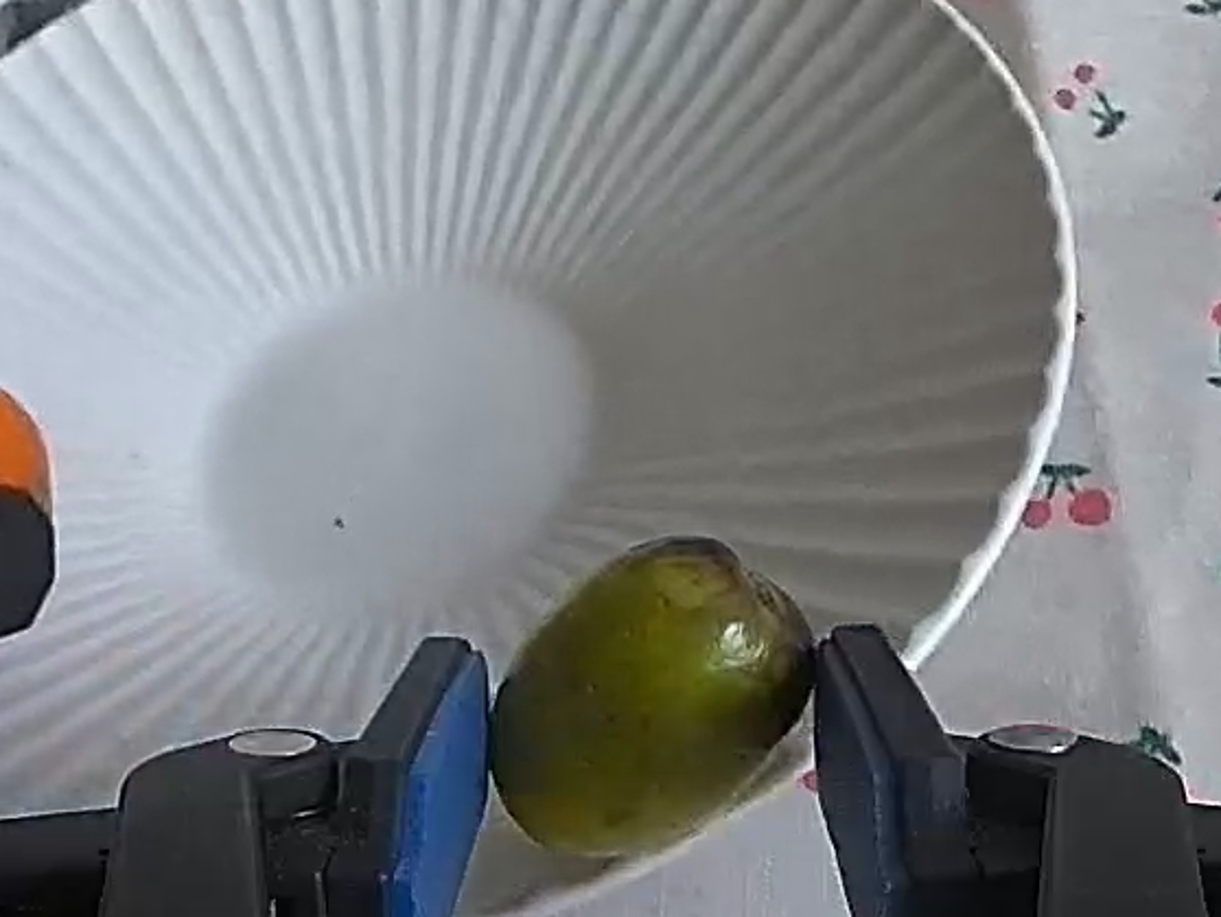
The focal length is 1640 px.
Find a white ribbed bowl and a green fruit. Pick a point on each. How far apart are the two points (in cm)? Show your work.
White ribbed bowl: pixel (416, 252), depth ≈ 29.2 cm
Green fruit: pixel (648, 697), depth ≈ 12.8 cm
Difference across the image ≈ 5.7 cm
Depth difference = 29.2 − 12.8 = 16.4 cm
Distance = √(difference across the image² + depth difference²) = √(5.7² + 16.4²) = 17.4 cm
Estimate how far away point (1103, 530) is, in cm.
23.6
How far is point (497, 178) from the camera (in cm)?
29.4
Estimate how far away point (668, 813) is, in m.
0.129
